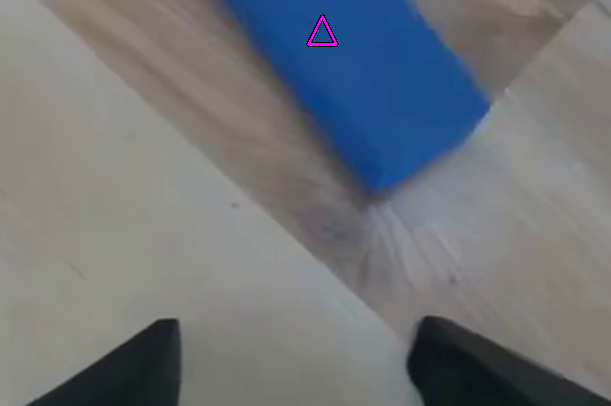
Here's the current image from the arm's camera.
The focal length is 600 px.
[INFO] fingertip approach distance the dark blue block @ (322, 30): 1.1 centimetres.
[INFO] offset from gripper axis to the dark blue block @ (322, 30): 0.2 centimetres right, 5.4 centimetres up.
